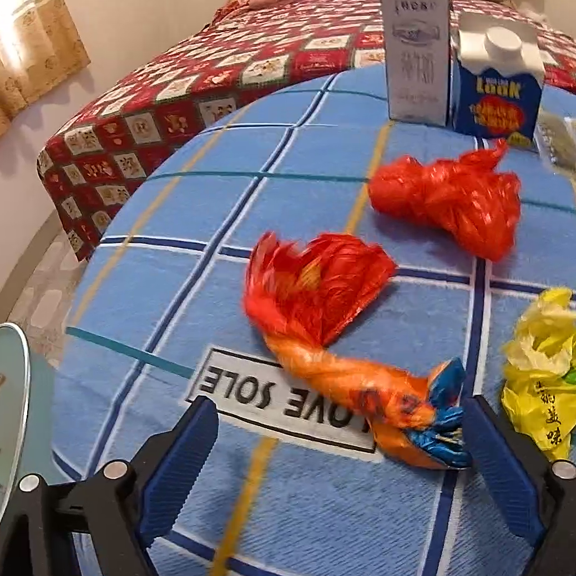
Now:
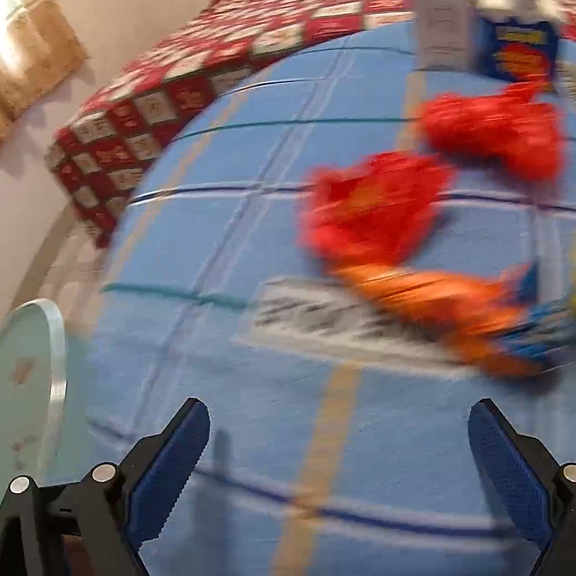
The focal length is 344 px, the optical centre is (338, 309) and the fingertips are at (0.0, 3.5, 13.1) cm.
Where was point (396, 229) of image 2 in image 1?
[331, 309]
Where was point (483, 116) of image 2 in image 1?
[437, 188]
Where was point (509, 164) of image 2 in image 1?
[459, 240]
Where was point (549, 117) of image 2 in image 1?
[508, 189]
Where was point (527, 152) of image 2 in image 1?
[477, 230]
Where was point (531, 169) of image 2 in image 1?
[480, 247]
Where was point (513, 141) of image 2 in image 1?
[465, 216]
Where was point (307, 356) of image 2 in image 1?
[240, 425]
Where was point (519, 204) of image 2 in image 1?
[464, 284]
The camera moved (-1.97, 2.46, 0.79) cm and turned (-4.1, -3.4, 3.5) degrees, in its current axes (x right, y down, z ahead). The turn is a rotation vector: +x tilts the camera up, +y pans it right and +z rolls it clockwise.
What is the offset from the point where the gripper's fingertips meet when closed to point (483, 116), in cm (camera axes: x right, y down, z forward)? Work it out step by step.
Same point in image 1: (437, 188)
Lens distortion: too large to triangulate
Estimated depth: about 15.0 cm
Right of the camera: about 7.7 cm
Down from the camera: about -10.3 cm
Offset = (right, down, depth) - fingertips = (7.7, -10.3, 15.0) - (0.0, 3.5, 13.1) = (7.7, -13.8, 1.9) cm
Would the fingertips close on that exact spot? no
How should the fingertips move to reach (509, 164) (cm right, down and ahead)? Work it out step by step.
Same point in image 1: (459, 240)
Lens distortion: too large to triangulate
Estimated depth: about 15.4 cm
Right of the camera: about 9.1 cm
Down from the camera: about -7.7 cm
Offset = (right, down, depth) - fingertips = (9.1, -7.7, 15.4) - (0.0, 3.5, 13.1) = (9.1, -11.2, 2.3) cm
Would the fingertips close on that exact spot? no
